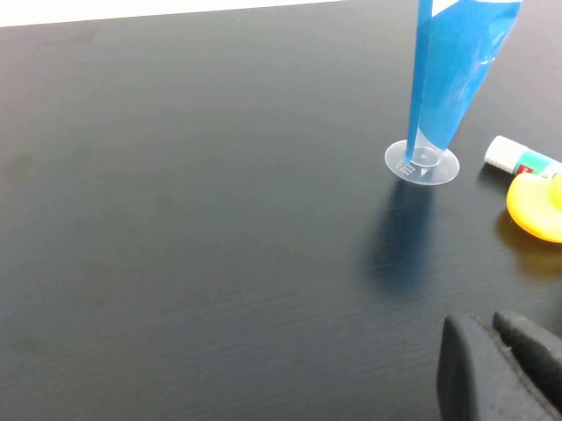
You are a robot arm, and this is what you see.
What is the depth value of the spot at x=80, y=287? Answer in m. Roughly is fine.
0.28 m.
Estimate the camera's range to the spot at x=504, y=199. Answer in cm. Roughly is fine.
35 cm.
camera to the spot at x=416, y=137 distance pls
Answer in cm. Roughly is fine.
35 cm.
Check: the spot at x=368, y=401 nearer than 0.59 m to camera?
Yes.
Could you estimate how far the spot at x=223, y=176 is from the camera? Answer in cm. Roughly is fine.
36 cm.
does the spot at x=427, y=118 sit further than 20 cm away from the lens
Yes.
